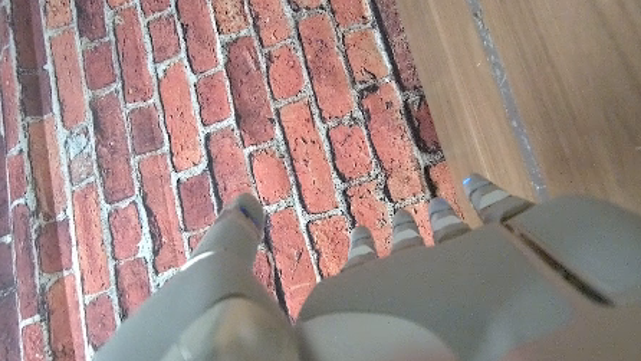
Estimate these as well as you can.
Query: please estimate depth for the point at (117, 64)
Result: 24.5 inches
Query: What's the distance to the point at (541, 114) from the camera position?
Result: 7.5 inches
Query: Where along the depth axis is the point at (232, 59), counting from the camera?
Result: 22.6 inches
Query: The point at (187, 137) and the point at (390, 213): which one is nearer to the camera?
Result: The point at (390, 213)
